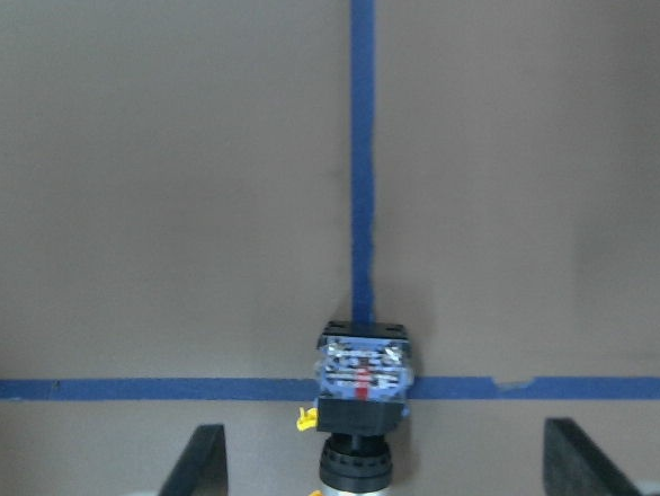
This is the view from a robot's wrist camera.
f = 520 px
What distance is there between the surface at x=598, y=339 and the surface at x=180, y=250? It comes to 17.8 cm.
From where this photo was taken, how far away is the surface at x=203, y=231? Somewhere near 22.5 cm.
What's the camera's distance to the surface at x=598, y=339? Its depth is about 21.1 cm.
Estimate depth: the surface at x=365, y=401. 19.4 cm or so.
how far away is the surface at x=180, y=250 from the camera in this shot 22.7 cm or so.
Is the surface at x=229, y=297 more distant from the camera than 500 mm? No.
